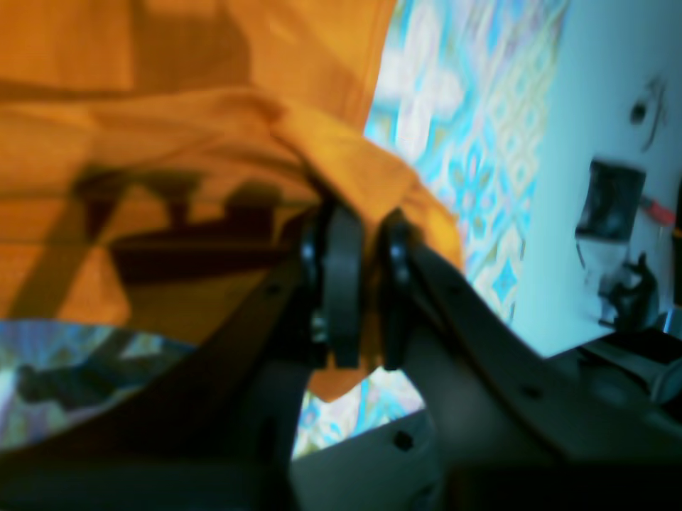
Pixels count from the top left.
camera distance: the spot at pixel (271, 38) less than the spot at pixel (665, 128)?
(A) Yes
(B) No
A

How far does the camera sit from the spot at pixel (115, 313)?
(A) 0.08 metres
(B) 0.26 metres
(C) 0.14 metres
C

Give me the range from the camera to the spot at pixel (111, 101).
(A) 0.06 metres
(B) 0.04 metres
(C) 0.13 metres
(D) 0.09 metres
C

